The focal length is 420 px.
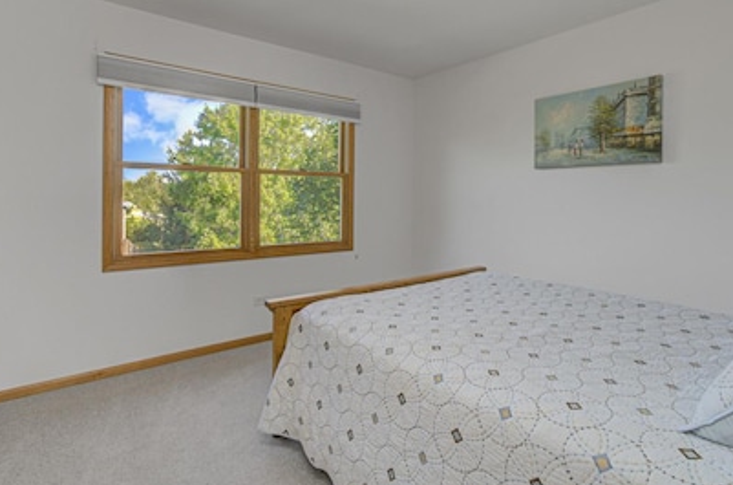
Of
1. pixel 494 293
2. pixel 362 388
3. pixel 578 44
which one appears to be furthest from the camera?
pixel 578 44

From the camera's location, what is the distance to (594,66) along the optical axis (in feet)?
9.23

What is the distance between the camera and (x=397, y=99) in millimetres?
4219

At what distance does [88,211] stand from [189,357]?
1.25 meters

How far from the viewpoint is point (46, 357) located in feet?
9.03

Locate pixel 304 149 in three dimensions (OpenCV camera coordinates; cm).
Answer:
(-55, -87, 374)

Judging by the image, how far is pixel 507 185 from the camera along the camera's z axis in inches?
139

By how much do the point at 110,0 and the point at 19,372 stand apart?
2.38m

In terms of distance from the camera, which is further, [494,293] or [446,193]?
[446,193]

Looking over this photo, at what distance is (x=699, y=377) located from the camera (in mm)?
1318

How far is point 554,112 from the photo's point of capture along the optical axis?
10.1ft

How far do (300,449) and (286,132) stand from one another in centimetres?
246

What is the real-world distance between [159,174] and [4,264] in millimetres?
1003

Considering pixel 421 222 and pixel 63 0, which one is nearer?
pixel 63 0

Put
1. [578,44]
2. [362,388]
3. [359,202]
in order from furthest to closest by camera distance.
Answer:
[359,202] > [578,44] > [362,388]

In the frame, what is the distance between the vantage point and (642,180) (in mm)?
2692

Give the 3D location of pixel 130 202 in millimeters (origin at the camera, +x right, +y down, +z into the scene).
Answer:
(-1628, -302, 2969)

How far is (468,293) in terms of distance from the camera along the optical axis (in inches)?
94.6

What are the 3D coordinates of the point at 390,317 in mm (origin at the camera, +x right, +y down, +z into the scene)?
(116, 324, 1942)

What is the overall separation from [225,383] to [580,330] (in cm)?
215

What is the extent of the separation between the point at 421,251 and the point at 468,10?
2.41 m

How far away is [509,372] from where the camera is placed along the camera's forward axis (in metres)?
1.39
